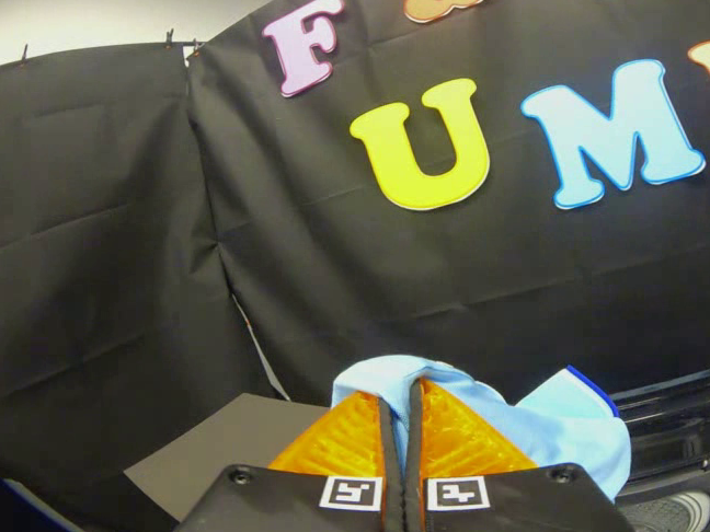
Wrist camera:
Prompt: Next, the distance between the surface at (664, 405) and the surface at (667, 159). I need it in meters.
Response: 0.605

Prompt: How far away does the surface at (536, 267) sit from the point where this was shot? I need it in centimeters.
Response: 72.2

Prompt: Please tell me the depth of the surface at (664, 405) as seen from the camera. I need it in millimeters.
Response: 234

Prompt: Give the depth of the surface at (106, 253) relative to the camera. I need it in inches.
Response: 29.0

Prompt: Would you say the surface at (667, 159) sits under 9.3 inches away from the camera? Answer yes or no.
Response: No

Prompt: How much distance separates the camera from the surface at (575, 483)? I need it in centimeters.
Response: 5.7

